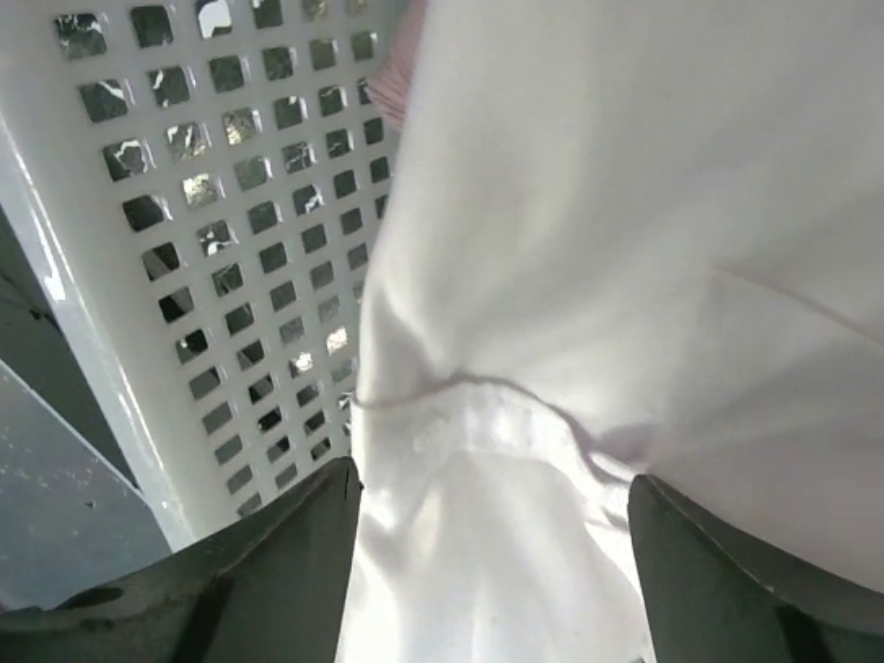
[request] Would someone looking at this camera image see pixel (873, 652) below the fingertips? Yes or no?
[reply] Yes
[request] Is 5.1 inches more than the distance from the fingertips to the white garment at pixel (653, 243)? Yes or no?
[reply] Yes
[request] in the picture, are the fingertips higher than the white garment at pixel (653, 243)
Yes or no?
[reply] No
